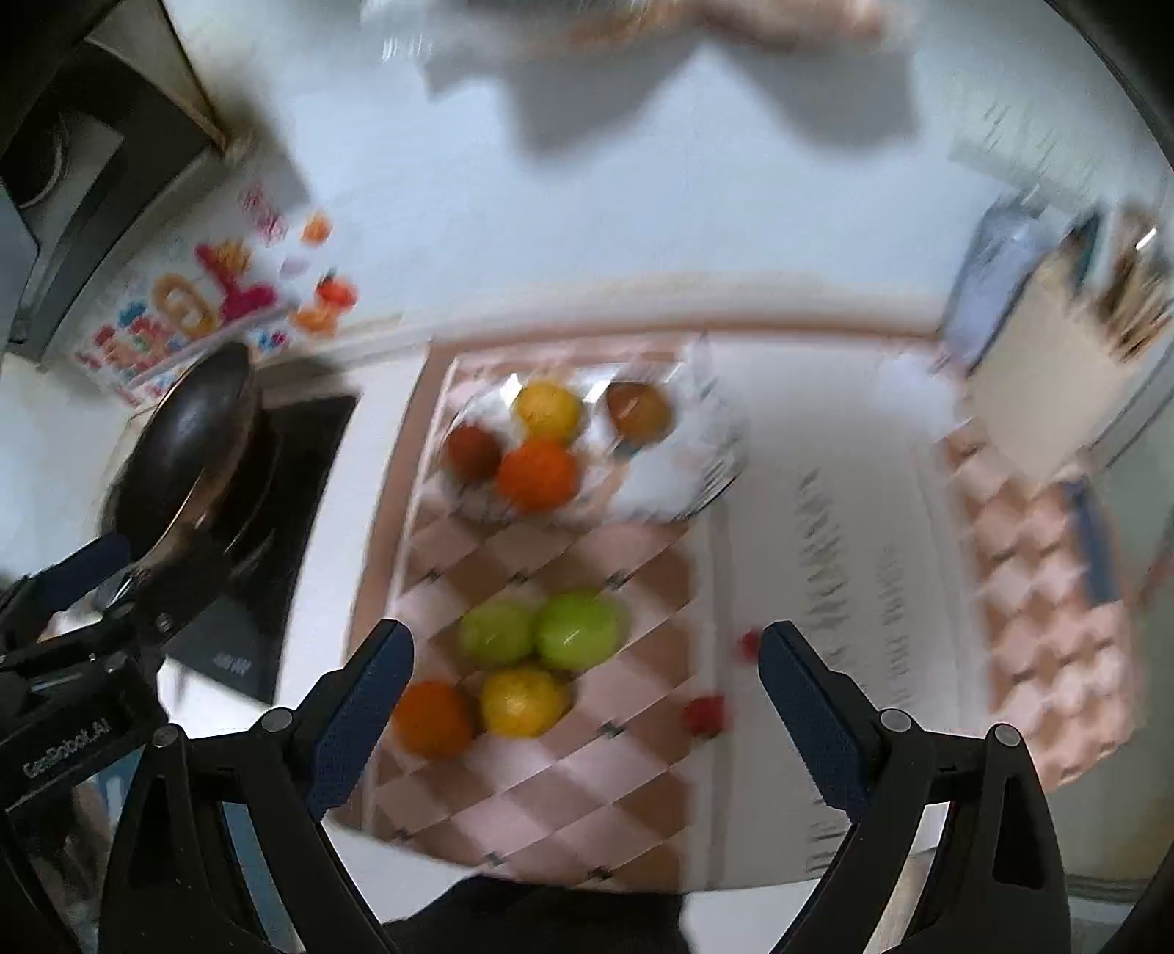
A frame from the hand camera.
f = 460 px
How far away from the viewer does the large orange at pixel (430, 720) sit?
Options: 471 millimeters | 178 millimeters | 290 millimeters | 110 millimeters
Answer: 290 millimeters
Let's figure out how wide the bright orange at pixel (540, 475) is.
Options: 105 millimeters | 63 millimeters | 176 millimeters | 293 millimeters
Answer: 63 millimeters
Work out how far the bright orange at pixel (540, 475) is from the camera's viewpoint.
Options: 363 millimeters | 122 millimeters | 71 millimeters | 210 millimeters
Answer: 363 millimeters
